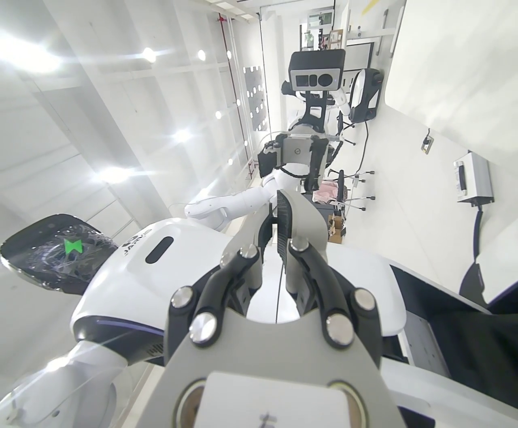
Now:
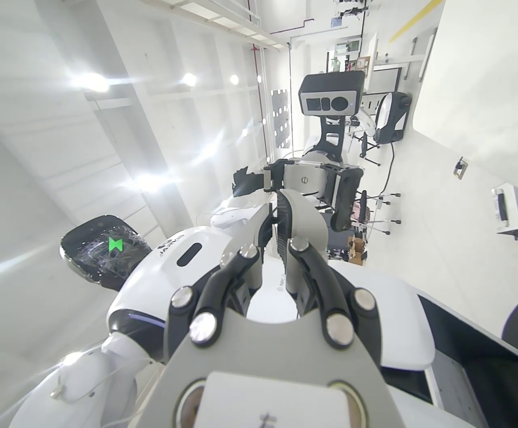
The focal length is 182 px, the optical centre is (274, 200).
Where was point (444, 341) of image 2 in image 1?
[412, 302]
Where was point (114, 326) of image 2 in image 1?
[80, 335]
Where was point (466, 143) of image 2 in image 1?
[434, 114]
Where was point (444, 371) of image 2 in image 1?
[413, 328]
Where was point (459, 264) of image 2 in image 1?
[425, 232]
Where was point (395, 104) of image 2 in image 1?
[368, 81]
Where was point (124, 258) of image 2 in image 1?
[86, 260]
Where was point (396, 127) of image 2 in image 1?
[370, 105]
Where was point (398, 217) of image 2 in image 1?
[372, 194]
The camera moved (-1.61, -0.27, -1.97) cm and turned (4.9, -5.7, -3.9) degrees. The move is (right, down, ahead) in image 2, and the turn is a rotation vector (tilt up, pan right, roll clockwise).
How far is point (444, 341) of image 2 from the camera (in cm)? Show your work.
In image 1: (412, 302)
Lens distortion: small
With the camera's turn undone = (412, 302) rotated by (-4.9, 5.7, 3.9) degrees = (444, 345)
Shift in y = 345 - 341 = 4 px, too small to triangulate
Estimated depth ≈ 42.5 cm
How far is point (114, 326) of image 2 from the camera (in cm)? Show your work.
In image 1: (80, 335)
Lens distortion: small
With the camera's turn undone = (80, 335) rotated by (-4.9, 5.7, 3.9) degrees = (96, 333)
Shift in x = 96 - 114 = -18 px
Pixels from centre = 96 - 274 = -178 px
Depth = (focal length × move right - pixels from centre × move ahead) / shift = (182 × (-1.61) - (-178) × (-1.97)) / (-18) = (-293.02 - 350.66) / (-18) = -643.68 / (-18) = 35.8 cm
